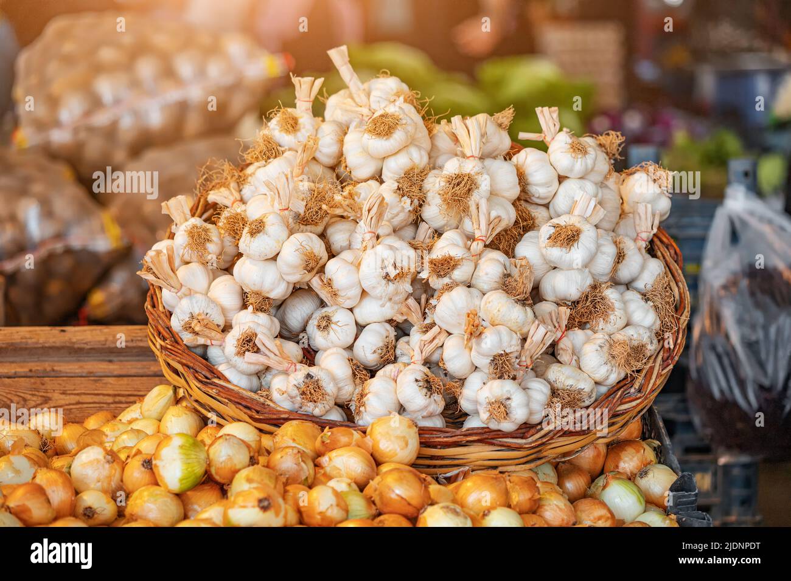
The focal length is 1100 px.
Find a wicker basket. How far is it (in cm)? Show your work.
Location: (434, 440)
Edges: (169, 381), (651, 397)
Span in the image = √((651 − 169)² + (397 − 381)²) = 482 px
Actual span ≈ 45.7 cm
Depth = focal length × actual span ÷ span in the image = 1100 × 45.7 ÷ 482 = 104.3 cm
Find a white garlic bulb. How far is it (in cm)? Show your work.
Location: (564, 284)
Edges: (538, 292), (592, 278)
Span in the image = √((592 − 538)² + (292 − 278)²) = 56 px
Actual span ≈ 5.3 cm
Depth = focal length × actual span ÷ span in the image = 1100 × 5.3 ÷ 56 = 104.1 cm
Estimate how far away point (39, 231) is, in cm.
151.8
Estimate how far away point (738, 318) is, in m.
1.490
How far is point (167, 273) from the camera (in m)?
1.081
